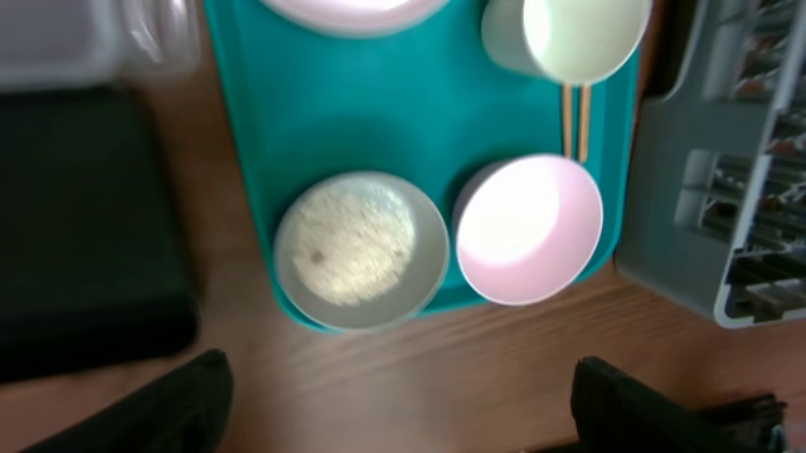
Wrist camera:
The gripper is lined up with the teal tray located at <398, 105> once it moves 0.2 in to the left and 0.8 in up.
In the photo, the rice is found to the left of the gripper.
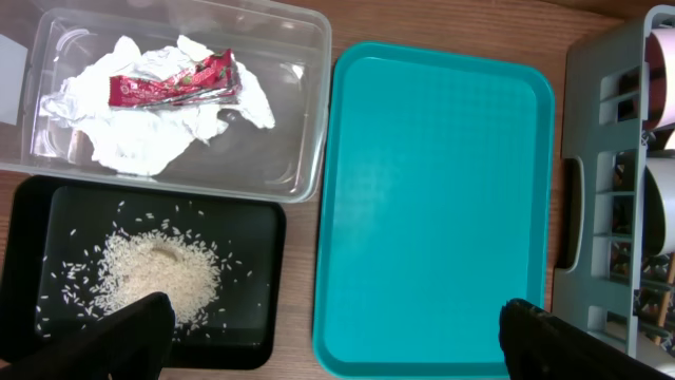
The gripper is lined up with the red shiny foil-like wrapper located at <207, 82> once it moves 5.5 in to the left and 0.6 in up.
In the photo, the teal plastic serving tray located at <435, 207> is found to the right of the gripper.
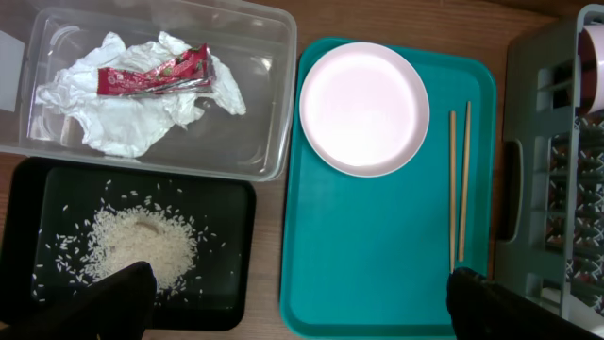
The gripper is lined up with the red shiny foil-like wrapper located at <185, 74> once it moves 5.5 in to the left and 0.6 in up.
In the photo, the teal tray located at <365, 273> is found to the right of the gripper.
